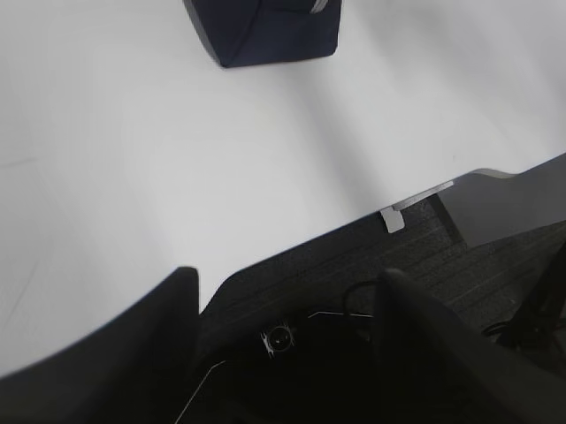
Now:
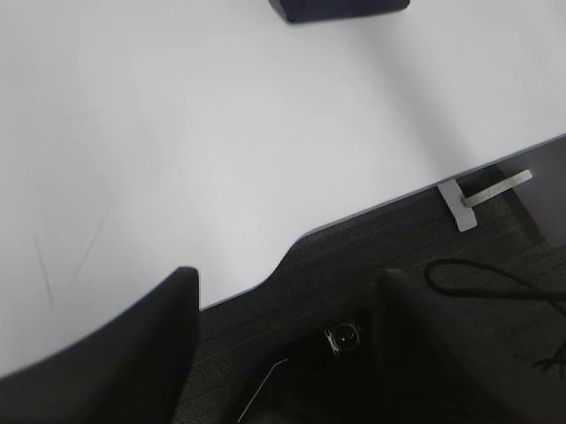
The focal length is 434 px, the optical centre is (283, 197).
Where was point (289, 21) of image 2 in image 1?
[223, 66]
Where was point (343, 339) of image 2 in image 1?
[278, 341]
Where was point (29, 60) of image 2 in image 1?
out of view
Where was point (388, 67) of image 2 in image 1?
[315, 112]
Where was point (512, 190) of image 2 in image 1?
[436, 195]
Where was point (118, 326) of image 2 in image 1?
on the gripper
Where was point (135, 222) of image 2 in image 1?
[69, 269]
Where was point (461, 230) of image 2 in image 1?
[390, 231]
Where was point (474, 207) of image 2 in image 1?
[402, 210]
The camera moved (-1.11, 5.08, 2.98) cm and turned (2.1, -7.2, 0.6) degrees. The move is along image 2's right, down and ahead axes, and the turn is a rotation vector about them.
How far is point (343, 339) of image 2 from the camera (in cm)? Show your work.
In image 1: (278, 341)
Lens distortion: small
Without the rotation = (278, 341) rotated by (-2.1, 7.2, -0.6) degrees = (335, 360)
Disparity in y = 360 − 339 = 21 px
Pixels from centre = 360 − 197 = 163 px
Depth = (focal length × move down − pixels from centre × move ahead) / disparity = (434 × 5.08 − 163 × 2.98) / 21 = (2204.72 − 485.74) / 21 = 1718.98 / 21 = 81.9 cm
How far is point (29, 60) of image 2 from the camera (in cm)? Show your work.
In image 1: out of view, so can't triangulate
Depth by eye ≈ 35.3 cm
